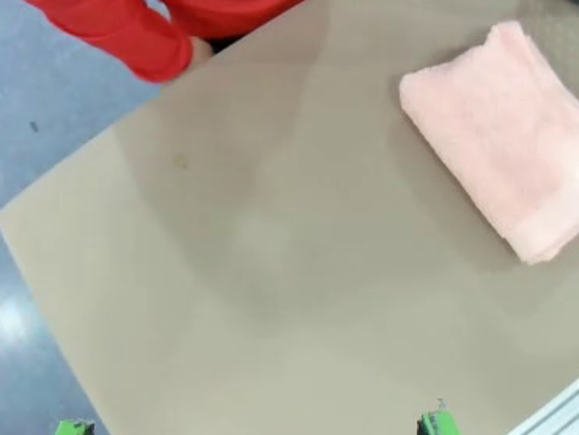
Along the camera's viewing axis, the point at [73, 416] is 151.6 cm out.
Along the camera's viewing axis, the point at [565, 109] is 63.3 cm out.
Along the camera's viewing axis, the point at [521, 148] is 61.7 cm out.
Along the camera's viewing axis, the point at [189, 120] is 72.4 cm out.
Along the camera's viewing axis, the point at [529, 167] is 61.0 cm out.
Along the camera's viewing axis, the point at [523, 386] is 61.8 cm out.
